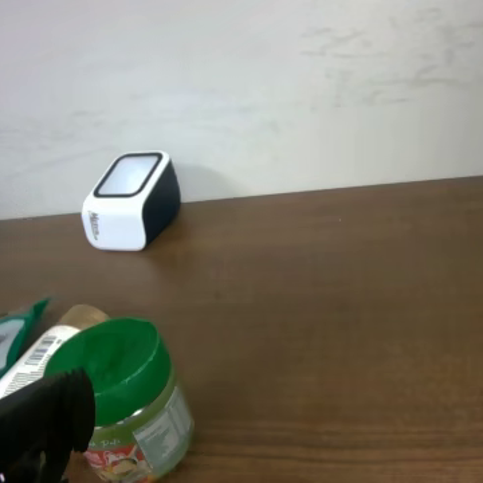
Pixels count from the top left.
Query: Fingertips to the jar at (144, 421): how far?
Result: around 18.2 centimetres
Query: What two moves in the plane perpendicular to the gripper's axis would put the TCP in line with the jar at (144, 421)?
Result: left: 8.4 centimetres, down: 12.2 centimetres
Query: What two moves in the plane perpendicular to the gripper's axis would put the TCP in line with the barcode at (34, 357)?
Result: left: 19.1 centimetres, down: 13.9 centimetres
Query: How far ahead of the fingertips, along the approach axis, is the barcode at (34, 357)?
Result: around 17.9 centimetres
